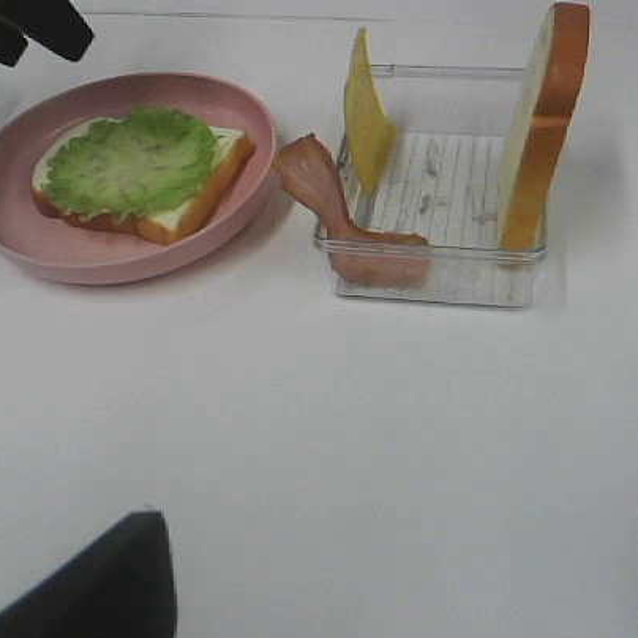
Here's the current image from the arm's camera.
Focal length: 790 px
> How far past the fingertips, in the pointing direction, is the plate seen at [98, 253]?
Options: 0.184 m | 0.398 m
0.398 m
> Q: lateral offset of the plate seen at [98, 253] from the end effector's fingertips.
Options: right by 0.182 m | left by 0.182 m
left by 0.182 m
